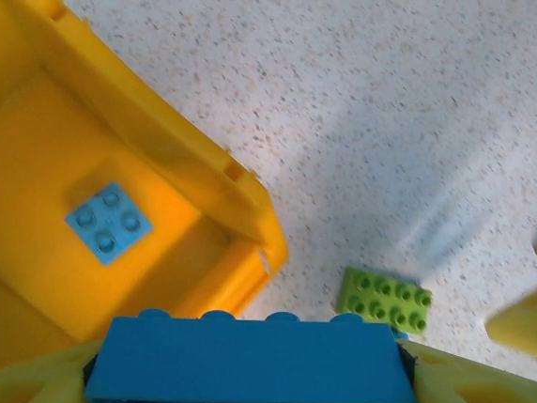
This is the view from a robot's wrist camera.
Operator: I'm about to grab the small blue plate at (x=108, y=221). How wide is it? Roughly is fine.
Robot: 3 cm.
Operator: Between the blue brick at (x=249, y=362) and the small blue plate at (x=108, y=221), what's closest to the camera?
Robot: The blue brick.
